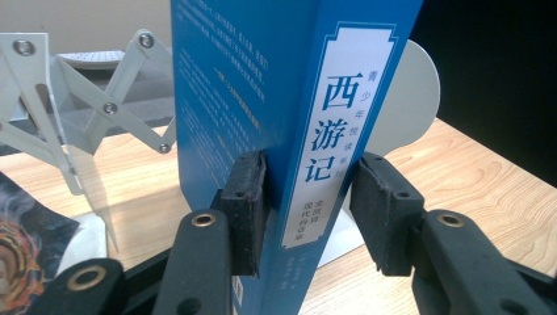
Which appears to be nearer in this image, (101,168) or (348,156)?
(348,156)

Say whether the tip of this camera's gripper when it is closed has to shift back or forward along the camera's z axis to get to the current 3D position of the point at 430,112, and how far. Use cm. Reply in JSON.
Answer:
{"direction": "forward", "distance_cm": 7.5}

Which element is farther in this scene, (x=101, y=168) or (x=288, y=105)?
(x=101, y=168)

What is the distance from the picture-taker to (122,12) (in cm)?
113.9

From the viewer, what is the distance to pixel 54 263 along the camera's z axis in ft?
0.698

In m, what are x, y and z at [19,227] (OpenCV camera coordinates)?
(-0.179, 0.048, 0.194)

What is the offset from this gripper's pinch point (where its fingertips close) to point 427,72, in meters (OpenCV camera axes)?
(0.086, -0.062, 0.070)

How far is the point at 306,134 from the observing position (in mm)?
77

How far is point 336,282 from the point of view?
0.235 metres

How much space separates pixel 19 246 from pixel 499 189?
1.570 ft

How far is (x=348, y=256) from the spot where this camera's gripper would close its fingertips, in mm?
171

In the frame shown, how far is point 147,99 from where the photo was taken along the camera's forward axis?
1530mm

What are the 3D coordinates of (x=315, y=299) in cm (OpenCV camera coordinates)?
(2.9, 11.1, 22.2)

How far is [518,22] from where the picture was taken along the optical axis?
858 millimetres

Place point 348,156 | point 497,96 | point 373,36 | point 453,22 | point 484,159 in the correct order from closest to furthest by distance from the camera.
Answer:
point 373,36 < point 348,156 < point 484,159 < point 497,96 < point 453,22

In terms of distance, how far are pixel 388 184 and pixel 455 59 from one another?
1220mm

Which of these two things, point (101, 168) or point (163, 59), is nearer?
point (163, 59)

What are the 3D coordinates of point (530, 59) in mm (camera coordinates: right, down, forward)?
(743, -291, 838)

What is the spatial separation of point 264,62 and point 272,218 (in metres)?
0.049

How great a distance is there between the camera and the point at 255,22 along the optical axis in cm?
8.3

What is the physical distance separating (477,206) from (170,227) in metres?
0.333

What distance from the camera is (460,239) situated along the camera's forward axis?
0.061m

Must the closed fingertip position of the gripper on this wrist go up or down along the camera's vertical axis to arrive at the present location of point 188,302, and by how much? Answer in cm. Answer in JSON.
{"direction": "down", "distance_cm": 1.7}

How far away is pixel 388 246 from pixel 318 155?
0.031 meters

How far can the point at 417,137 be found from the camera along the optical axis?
0.661 feet

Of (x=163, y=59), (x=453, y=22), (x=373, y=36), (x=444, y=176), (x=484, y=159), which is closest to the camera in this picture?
(x=373, y=36)

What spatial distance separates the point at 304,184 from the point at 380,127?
0.527 feet
